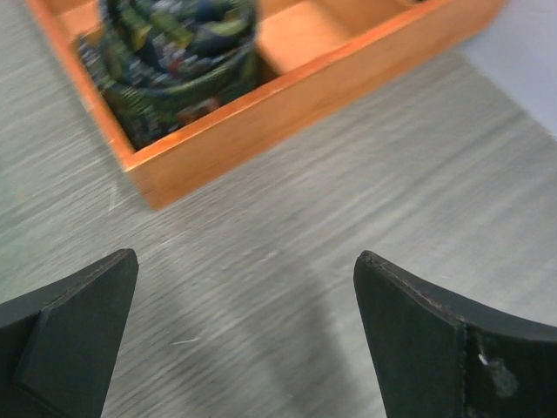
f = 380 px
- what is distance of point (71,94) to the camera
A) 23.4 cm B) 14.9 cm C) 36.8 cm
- A)
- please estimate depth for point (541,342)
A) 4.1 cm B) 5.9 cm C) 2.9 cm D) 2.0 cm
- B)
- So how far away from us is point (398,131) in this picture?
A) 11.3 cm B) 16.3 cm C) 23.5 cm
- C)
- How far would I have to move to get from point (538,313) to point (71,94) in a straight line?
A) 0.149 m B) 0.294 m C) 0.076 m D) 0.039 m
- B)
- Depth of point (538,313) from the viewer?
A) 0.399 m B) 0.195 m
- B)
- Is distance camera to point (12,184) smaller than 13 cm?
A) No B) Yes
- A)
